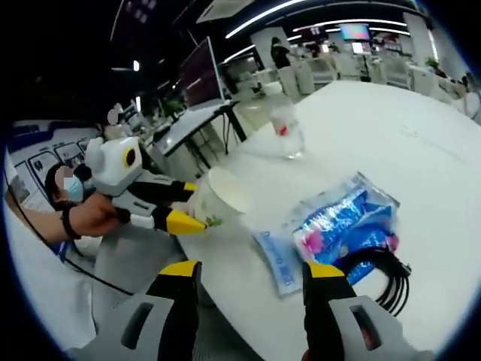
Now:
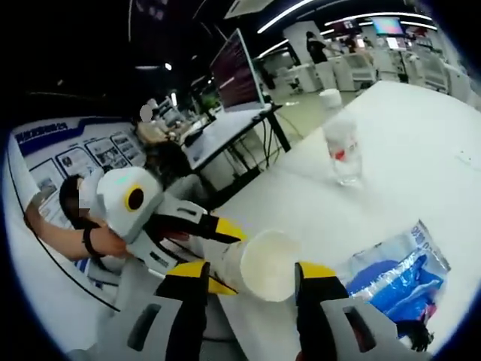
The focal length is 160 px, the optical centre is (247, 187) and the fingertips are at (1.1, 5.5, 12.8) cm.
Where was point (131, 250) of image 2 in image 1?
[116, 203]
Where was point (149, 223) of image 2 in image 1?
[132, 186]
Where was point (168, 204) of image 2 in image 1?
[146, 176]
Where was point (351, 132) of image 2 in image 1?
[291, 112]
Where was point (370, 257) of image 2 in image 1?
[316, 203]
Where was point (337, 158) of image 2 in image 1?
[281, 134]
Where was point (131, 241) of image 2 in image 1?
[118, 194]
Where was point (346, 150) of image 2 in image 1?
[287, 124]
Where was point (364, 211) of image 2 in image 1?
[308, 174]
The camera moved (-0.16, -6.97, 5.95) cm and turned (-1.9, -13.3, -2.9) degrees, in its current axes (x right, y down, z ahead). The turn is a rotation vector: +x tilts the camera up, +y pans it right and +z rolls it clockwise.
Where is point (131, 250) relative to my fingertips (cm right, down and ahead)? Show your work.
In image 1: (116, 203)
Lens distortion: too large to triangulate
Depth by eye: about 13.3 cm
Right of the camera: about -13.0 cm
Down from the camera: about 7.1 cm
From the fingertips = (right, down, depth) - fingertips = (-13.0, 7.1, 13.3) - (1.1, 5.5, 12.8) = (-14.1, 1.6, 0.5) cm
Between the fingers? no
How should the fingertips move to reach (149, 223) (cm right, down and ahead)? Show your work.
In image 1: (132, 186)
Lens distortion: too large to triangulate
Depth by eye: about 16.8 cm
Right of the camera: about -12.1 cm
Down from the camera: about 4.5 cm
From the fingertips = (right, down, depth) - fingertips = (-12.1, 4.5, 16.8) - (1.1, 5.5, 12.8) = (-13.2, -1.0, 4.0) cm
Between the fingers? no
